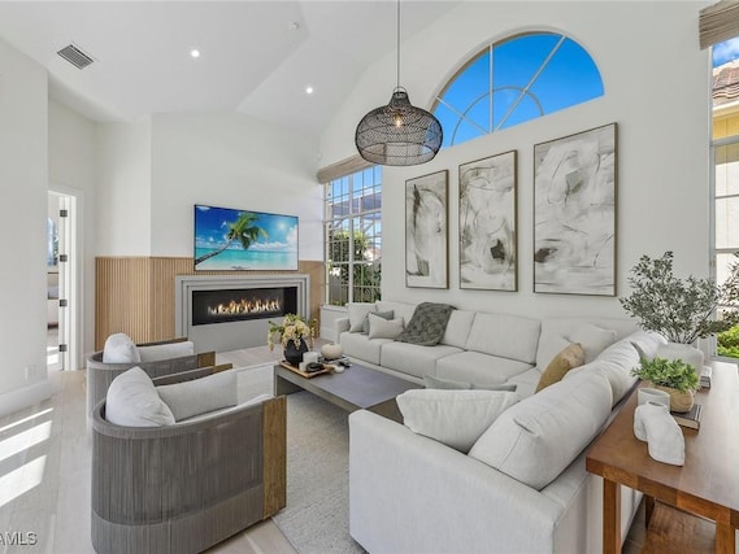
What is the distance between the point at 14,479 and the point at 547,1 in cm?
587

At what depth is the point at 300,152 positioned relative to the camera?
6.32 meters

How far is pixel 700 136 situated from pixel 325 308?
546 cm

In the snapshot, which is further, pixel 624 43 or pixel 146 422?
pixel 624 43

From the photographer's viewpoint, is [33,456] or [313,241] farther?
[313,241]

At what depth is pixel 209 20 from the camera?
3.62m

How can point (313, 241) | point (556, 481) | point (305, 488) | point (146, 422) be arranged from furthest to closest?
point (313, 241), point (305, 488), point (146, 422), point (556, 481)

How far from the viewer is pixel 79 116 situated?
458 cm

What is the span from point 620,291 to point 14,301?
221 inches

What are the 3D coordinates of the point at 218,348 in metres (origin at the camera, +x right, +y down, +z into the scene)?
(-2.38, 1.12, 5.37)

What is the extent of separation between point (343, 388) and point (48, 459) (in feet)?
6.97

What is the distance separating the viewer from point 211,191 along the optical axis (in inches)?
205

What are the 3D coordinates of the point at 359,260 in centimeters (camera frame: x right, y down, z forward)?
(-19, -30, 617)

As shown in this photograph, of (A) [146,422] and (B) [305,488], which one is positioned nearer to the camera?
(A) [146,422]

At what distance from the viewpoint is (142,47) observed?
365 cm

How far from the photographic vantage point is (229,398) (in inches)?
85.8

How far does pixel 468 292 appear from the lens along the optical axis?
4.29 m

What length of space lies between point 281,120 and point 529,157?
13.6 ft

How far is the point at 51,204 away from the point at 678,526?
8.97 metres

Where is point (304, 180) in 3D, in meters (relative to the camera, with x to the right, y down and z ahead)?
(-1.22, -1.79, 6.39)

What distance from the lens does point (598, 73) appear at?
10.8ft

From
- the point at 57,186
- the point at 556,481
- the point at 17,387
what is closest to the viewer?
the point at 556,481

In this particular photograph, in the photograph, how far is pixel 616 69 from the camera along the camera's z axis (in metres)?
3.13
